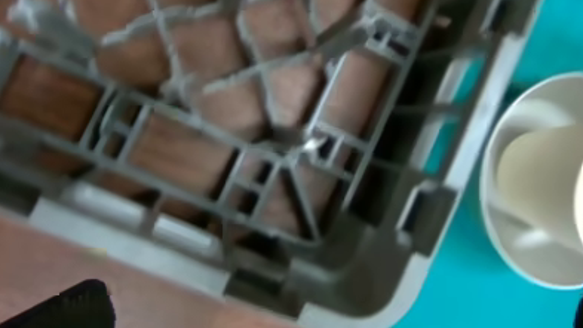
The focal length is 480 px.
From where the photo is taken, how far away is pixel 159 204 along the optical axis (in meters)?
0.246

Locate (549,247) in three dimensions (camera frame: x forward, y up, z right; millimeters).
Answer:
(290, -53, 162)

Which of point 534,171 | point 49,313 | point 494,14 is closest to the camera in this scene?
point 49,313

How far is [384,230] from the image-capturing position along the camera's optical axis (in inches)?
8.39

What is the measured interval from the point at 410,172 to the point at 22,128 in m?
0.181

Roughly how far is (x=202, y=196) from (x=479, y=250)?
0.173 metres

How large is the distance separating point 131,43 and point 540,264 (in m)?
0.260

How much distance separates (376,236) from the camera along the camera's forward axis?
0.716 feet

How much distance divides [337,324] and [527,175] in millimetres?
142

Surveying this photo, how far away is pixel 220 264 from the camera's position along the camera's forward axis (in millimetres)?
181

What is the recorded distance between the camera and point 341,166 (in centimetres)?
26.6

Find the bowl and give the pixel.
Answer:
[521, 232]

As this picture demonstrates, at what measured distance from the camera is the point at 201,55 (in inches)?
10.28

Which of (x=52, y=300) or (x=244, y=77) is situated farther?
(x=244, y=77)

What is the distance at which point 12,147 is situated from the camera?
202 mm

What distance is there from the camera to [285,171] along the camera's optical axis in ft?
0.855

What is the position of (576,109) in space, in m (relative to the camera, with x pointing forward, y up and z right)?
(0.273, 0.033, 0.172)

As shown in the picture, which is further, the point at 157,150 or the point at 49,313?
the point at 157,150
